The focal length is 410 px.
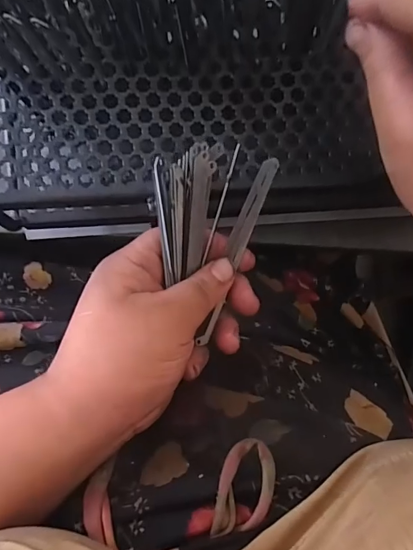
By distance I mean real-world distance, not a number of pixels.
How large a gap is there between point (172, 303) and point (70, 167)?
102 millimetres

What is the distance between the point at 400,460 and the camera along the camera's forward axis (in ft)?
0.647

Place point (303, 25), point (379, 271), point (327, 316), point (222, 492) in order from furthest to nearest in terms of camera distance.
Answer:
point (379, 271), point (327, 316), point (303, 25), point (222, 492)

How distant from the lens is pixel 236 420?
9.01 inches

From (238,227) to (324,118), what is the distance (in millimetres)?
86

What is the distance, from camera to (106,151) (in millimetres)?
249

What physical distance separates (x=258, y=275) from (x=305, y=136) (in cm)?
12.9

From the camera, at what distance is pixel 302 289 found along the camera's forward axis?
351 mm

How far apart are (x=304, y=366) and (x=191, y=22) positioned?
21.6cm

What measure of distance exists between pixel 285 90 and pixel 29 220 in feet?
0.584

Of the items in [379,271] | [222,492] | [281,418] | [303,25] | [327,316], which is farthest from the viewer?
[379,271]

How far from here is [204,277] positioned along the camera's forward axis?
22.4 cm

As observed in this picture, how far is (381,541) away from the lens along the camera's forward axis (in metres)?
0.155

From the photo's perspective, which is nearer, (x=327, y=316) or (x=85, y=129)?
(x=85, y=129)

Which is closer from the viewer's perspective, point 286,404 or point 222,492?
point 222,492

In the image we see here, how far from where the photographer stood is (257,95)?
0.257m

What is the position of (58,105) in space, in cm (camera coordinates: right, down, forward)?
(-8.2, -9.2, 25.3)

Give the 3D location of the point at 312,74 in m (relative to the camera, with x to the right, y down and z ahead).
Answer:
(0.063, -0.114, 0.258)

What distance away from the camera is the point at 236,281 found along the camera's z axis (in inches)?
9.30

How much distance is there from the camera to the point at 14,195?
247 mm

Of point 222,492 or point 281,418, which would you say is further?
point 281,418

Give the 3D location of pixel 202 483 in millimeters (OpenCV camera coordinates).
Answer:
(-2, 110, 200)
